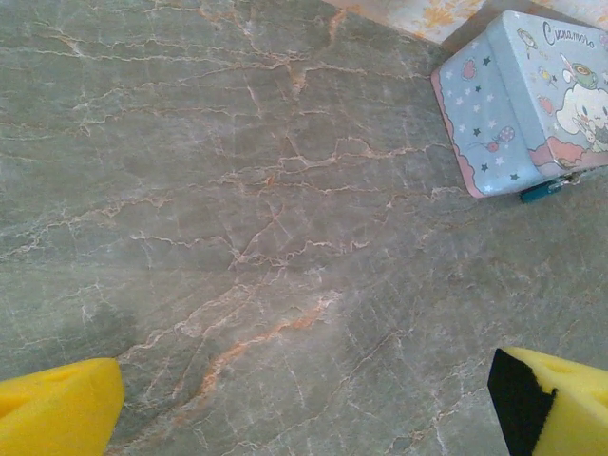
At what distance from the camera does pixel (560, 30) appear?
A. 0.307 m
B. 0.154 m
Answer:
A
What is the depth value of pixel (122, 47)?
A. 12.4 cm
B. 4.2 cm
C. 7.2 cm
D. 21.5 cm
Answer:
D
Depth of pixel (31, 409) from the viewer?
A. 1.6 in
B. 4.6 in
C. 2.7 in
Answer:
C
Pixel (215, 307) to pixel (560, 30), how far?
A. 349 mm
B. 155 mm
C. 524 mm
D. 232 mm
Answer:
A
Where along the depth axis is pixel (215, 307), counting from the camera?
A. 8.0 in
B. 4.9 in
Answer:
A
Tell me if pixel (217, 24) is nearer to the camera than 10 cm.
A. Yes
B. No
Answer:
B
